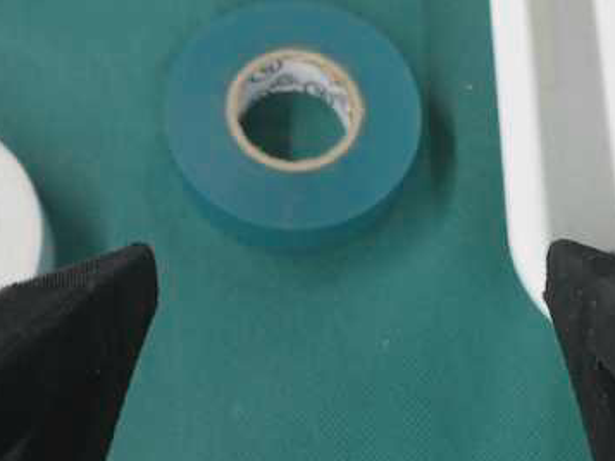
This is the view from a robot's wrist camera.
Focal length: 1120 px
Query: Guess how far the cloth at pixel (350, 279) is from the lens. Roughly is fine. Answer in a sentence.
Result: The photo places the cloth at pixel (350, 279) at a depth of 30 centimetres.
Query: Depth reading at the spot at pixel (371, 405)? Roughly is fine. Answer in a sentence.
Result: The distance from the camera to the spot at pixel (371, 405) is 29 centimetres.
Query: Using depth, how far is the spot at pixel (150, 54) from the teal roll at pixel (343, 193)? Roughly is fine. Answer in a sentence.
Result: From the spot at pixel (150, 54) to the teal roll at pixel (343, 193) it is 8 centimetres.
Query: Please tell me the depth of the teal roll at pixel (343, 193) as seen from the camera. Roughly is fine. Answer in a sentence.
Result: The range from the camera to the teal roll at pixel (343, 193) is 30 centimetres.
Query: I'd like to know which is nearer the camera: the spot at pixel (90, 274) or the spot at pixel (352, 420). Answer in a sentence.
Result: Measured from the camera, the closer of the spot at pixel (90, 274) and the spot at pixel (352, 420) is the spot at pixel (90, 274).
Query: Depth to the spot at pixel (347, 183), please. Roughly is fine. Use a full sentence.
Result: The distance between the camera and the spot at pixel (347, 183) comes out to 30 centimetres.
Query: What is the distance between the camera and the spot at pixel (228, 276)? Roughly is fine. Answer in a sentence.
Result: The camera is separated from the spot at pixel (228, 276) by 30 centimetres.
